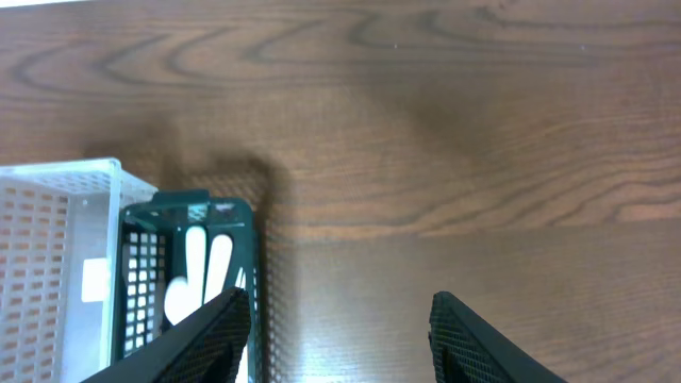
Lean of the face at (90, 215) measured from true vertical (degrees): 85 degrees
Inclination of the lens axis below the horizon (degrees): 79 degrees
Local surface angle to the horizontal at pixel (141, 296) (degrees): 87 degrees
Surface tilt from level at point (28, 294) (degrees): 87 degrees
